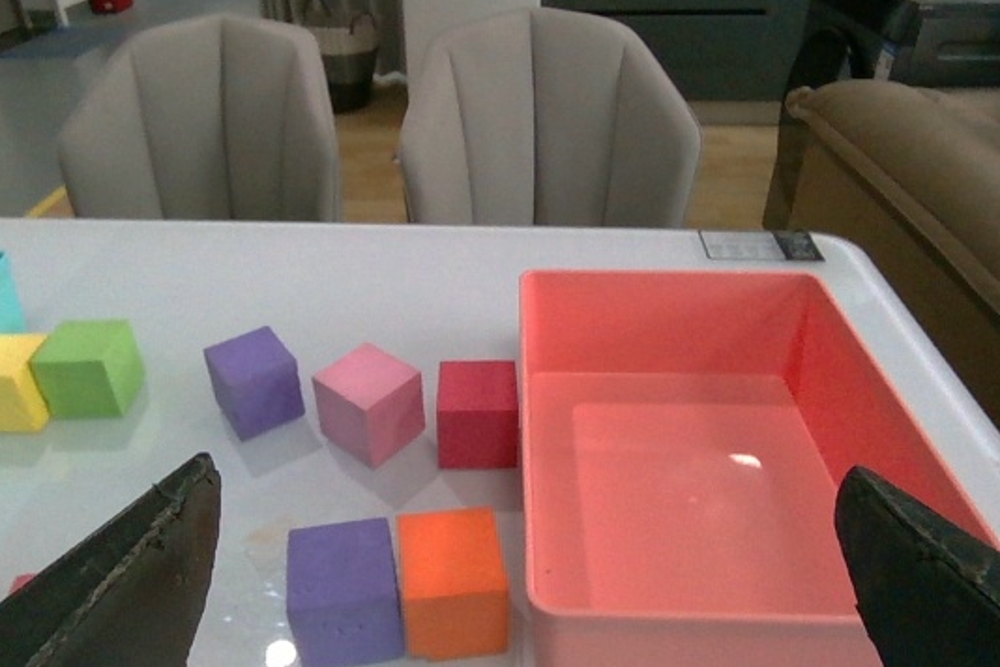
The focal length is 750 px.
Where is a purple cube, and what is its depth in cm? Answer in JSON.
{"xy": [343, 592], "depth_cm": 41.7}
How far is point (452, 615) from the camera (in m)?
0.42
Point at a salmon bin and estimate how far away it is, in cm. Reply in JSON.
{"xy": [701, 409], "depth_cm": 63.2}
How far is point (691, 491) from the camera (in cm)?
55.4
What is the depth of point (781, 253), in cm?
87.2
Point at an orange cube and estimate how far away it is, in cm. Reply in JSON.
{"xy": [452, 559], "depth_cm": 43.7}
